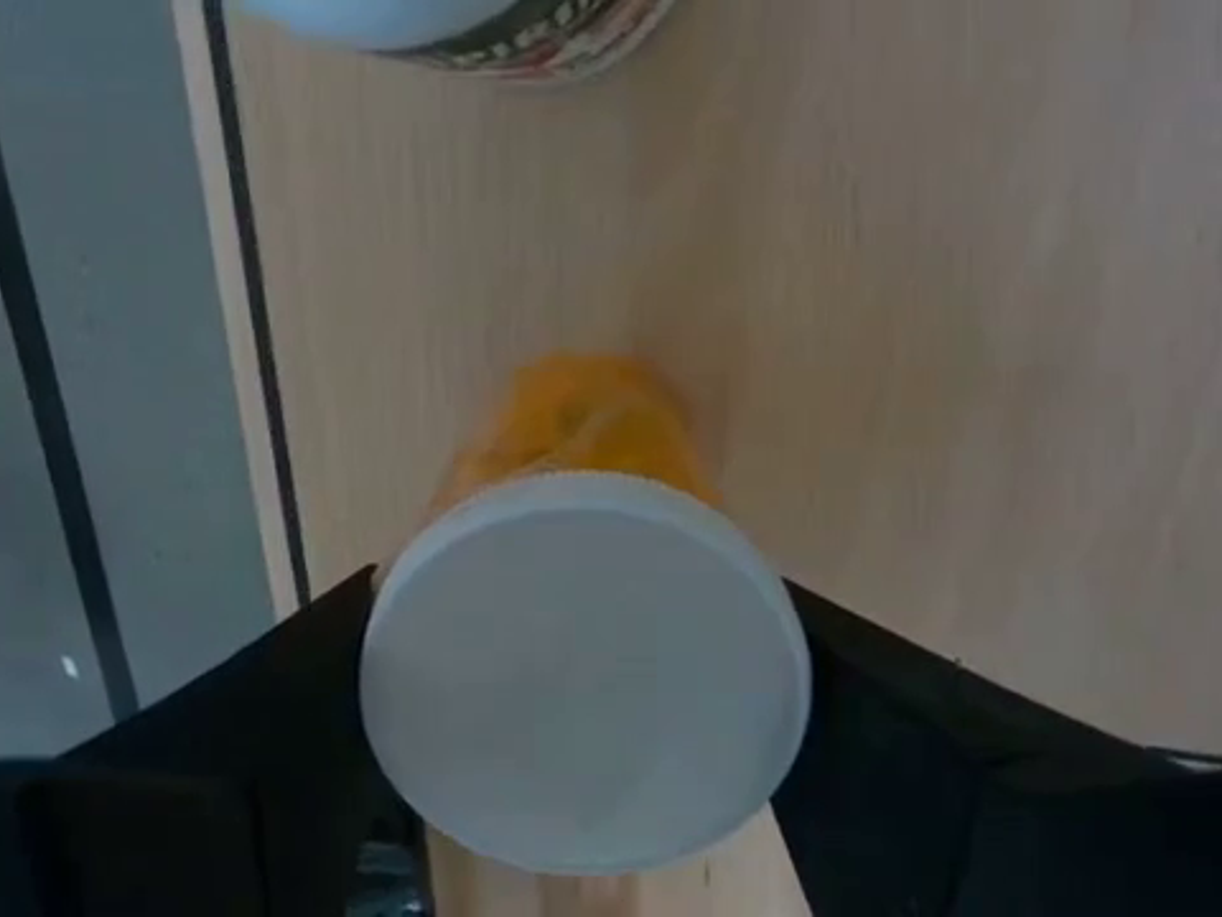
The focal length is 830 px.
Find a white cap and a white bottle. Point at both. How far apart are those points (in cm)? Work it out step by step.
White cap: pixel (586, 671), depth ≈ 7.6 cm
White bottle: pixel (512, 39), depth ≈ 8.9 cm
Difference in the image plane ≈ 6.5 cm
Depth difference = 8.9 - 7.6 = 1.3 cm
Total distance = √(difference in the image plane² + depth difference²) = √(6.5² + 1.3²) = 6.6 cm
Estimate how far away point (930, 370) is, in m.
0.13
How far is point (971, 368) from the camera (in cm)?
12.6
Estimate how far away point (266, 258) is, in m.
0.16
